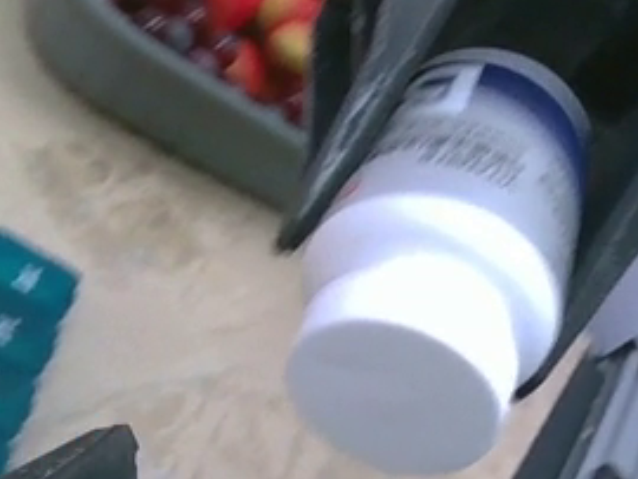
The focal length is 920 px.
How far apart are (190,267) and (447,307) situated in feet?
1.117

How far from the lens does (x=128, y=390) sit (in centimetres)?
40.4

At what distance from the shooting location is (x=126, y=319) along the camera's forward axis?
42.8 centimetres

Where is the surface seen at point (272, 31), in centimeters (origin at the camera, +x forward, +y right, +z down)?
(56.3, -2.5, -12.2)

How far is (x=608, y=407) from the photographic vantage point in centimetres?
69.3

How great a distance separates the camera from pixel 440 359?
14.5 centimetres

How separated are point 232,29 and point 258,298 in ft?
0.545

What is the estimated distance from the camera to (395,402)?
0.502 feet

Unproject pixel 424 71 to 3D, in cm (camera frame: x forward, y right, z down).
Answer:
(20.2, 2.3, -3.6)

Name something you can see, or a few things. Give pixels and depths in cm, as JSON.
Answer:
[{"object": "white cap", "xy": [400, 359], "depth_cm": 14.7}]

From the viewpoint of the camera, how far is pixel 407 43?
182 millimetres

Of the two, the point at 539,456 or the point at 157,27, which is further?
the point at 539,456

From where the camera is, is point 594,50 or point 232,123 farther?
point 232,123

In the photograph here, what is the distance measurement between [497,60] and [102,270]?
28.0 cm

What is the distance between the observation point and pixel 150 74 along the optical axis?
463mm

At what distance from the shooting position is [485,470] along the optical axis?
54.0 centimetres

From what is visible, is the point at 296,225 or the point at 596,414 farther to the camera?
the point at 596,414

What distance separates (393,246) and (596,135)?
0.103 metres
